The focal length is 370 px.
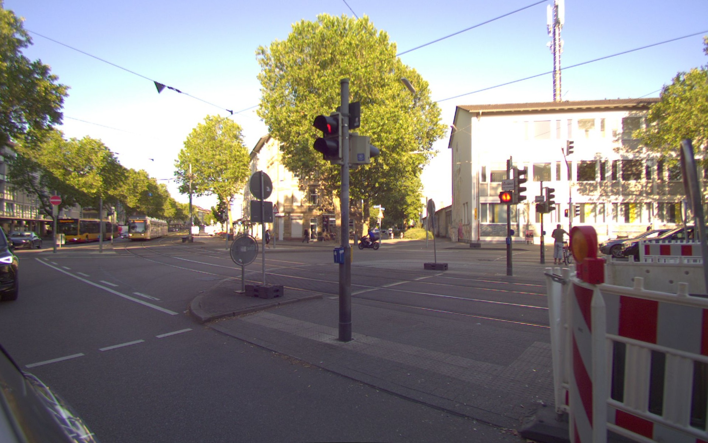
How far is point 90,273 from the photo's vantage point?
12813 mm

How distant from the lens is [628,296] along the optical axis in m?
7.96

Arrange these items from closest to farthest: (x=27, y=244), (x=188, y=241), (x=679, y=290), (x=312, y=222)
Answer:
(x=679, y=290), (x=27, y=244), (x=188, y=241), (x=312, y=222)

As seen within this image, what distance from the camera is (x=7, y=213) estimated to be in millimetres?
58926

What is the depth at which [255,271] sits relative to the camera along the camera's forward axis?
13626 mm

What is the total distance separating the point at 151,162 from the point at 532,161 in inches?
1218

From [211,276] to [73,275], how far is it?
445 cm

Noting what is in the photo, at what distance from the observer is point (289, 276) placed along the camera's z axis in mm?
12184

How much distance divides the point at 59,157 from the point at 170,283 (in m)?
60.7

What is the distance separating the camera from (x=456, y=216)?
42940 millimetres

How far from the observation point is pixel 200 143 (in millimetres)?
58930

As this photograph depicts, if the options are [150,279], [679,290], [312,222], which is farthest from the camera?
[312,222]

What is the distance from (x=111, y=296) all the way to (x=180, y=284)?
6.78 ft

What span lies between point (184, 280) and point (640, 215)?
38.0 meters

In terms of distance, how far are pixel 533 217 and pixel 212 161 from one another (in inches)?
1649

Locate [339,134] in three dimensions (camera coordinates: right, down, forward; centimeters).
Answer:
(-11, -101, 445)

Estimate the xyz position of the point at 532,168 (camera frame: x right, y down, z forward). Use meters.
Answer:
(16.97, -4.66, 33.87)

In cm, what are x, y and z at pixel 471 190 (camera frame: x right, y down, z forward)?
(1153, -268, 3448)

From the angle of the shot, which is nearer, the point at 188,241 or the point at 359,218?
the point at 188,241

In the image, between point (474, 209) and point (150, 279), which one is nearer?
point (150, 279)

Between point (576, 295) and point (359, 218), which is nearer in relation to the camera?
point (576, 295)

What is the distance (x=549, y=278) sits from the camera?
36.7 feet

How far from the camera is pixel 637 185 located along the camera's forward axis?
32.6 meters
